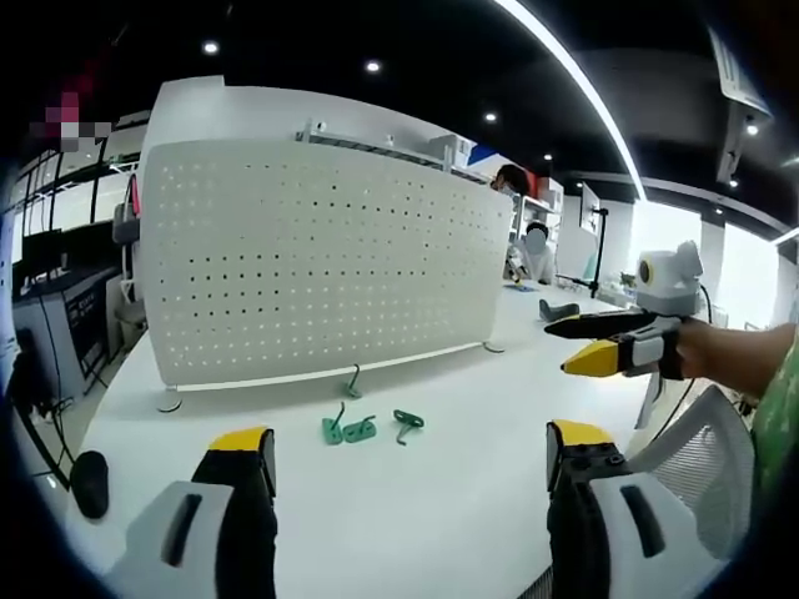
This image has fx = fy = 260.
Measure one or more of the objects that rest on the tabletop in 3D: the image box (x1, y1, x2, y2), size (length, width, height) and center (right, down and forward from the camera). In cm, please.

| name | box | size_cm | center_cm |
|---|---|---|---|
| green hook | [322, 402, 345, 446] | [3.4, 2.6, 1.5] | [-8.5, 16.5, 30.1] |

